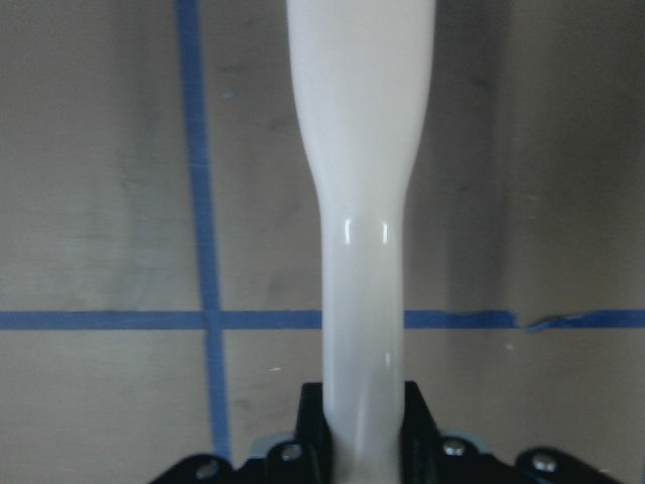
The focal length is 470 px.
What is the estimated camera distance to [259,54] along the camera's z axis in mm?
209

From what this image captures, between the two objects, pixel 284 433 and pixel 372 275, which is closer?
pixel 372 275

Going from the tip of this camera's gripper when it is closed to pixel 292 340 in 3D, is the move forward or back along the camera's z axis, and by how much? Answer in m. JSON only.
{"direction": "forward", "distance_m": 0.081}

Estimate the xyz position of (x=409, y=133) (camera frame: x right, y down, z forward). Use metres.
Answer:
(0.021, -0.027, 0.119)

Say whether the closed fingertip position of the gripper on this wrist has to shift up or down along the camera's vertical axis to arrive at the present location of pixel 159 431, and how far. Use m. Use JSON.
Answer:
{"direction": "down", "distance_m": 0.044}

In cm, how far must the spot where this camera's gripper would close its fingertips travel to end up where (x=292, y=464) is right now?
5.6

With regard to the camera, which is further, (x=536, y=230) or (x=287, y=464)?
(x=536, y=230)

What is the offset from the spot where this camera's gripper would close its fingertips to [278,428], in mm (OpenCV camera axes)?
(-38, 42, 93)

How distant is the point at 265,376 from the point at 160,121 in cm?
13.8

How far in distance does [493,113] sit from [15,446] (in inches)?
12.03

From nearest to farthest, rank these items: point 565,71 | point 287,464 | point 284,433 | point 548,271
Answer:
1. point 287,464
2. point 565,71
3. point 548,271
4. point 284,433

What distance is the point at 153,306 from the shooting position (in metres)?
0.24

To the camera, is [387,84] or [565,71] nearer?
[387,84]

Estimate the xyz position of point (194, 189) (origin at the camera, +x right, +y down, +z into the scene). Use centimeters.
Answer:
(-6.4, -2.4, 22.2)

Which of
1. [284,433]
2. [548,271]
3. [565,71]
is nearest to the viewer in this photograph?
[565,71]

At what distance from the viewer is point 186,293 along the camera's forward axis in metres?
0.23

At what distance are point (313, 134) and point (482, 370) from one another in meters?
0.18

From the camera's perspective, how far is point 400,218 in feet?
0.41

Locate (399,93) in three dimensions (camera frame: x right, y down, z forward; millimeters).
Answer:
(18, -36, 116)

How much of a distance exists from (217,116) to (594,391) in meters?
0.24

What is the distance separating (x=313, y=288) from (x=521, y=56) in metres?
0.14

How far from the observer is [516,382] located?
0.808 ft

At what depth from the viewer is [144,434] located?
0.25m

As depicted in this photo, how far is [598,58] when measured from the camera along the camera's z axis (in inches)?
8.24

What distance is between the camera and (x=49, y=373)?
245 mm

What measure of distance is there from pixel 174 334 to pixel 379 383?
15.3 cm

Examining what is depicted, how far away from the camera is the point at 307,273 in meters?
0.23
